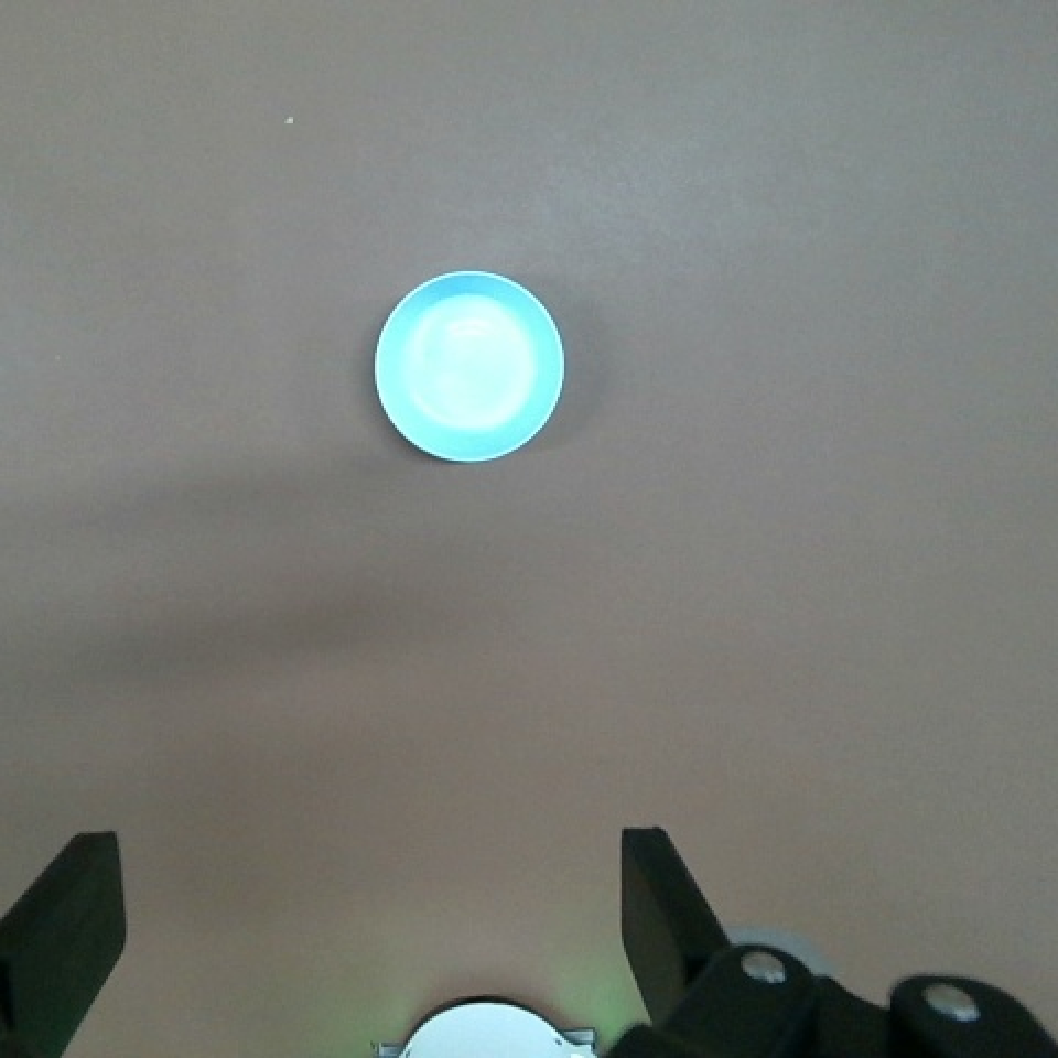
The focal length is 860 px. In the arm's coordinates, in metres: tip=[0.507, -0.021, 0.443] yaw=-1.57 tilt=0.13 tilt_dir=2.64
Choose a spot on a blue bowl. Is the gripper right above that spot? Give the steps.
Blue bowl: at (470, 358)
Where the gripper would land: (445, 473)
Gap right in the image ≈ 0.017 m
Gap up in the image ≈ 0.080 m
Image right, in the arm's axes = (cos(yaw), sin(yaw)) = (cos(-1.57), sin(-1.57)) = (0.001, -1.000)
Image up, in the arm's axes = (-sin(yaw), cos(yaw)) = (1.000, 0.001)
Move = gap right × image right + gap up × image up = 0.017 × (0.001, -1.000) + 0.080 × (1.000, 0.001) = (0.080, -0.017) m
New position = tip + move = (0.507, -0.021) + (0.080, -0.017) = (0.587, -0.038) m
Length of the move = √(0.080² + (-0.017)²) = 0.082 m
Lined up (within 0.02 m)? 0.082 ≥ 0.02, so no
